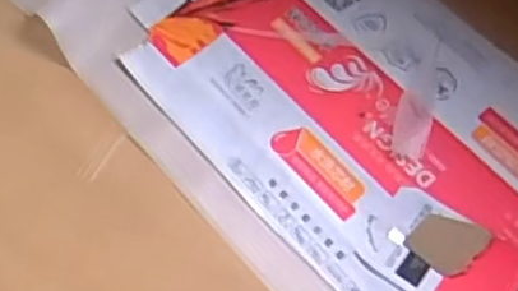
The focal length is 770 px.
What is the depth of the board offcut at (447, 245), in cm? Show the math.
Edges: (423, 217), (474, 260)
Physical span ≈ 13.7 cm
Apparent span = √((474 - 423)² + (260 - 217)²) = 67 px
Depth = focal length · physical span / apparent span = 770 · 13.7 / 67 = 157.4 cm
